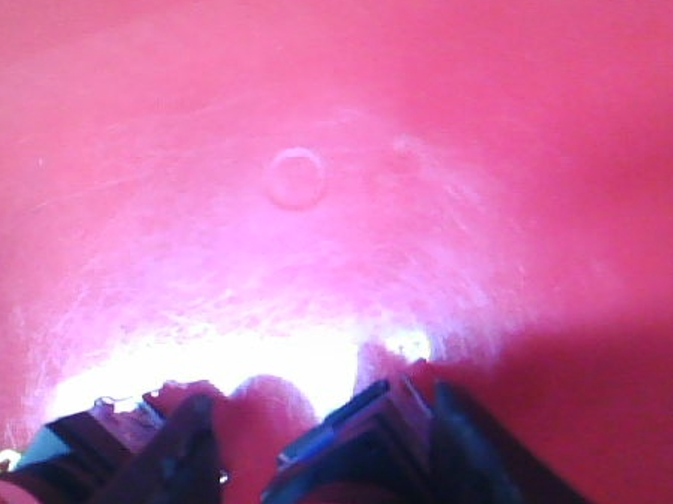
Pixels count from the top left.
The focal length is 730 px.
The spot at (x=186, y=243) appears at a camera distance of 0.189 m.
Relative to the camera, the spot at (x=45, y=377) sits at a depth of 0.199 m.
From the viewpoint, the spot at (x=53, y=81) is farther than the spot at (x=441, y=296) by approximately 0.032 m.
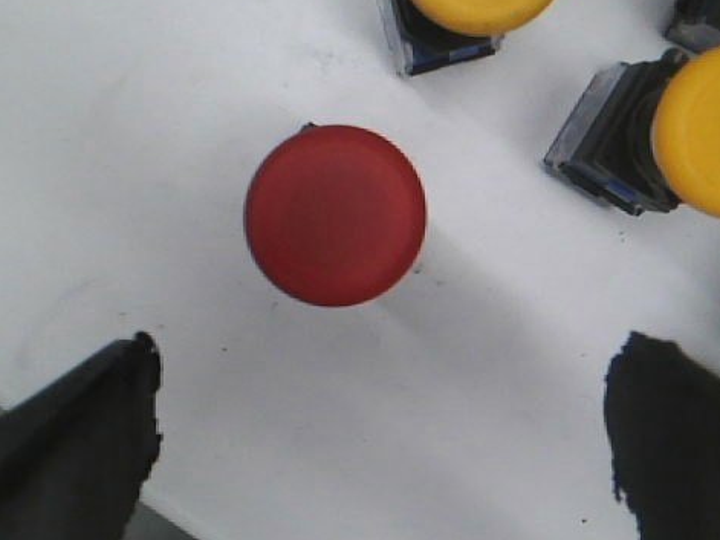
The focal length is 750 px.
The spot at (x=421, y=286) appears at a camera distance of 0.235 m.
Relative to the camera, the spot at (x=227, y=491) sits at a depth of 0.238 m.
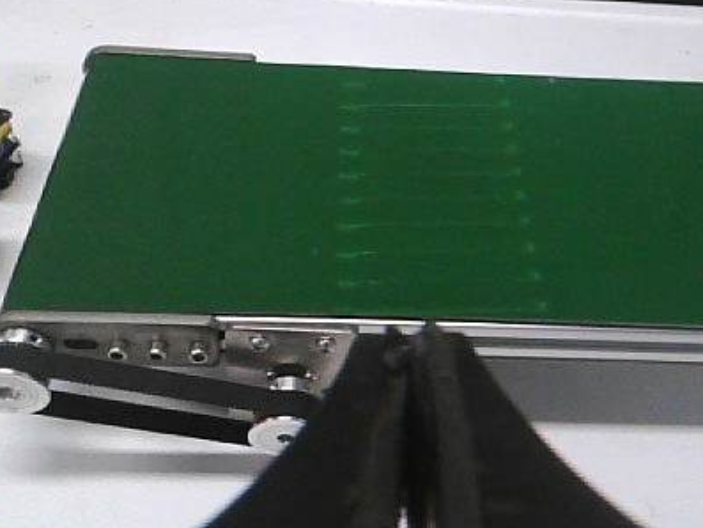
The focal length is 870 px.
The spot at (x=379, y=201) appears at a camera distance of 0.363 m.
Relative to the camera, the spot at (x=594, y=183) sits at a depth of 0.374 m.
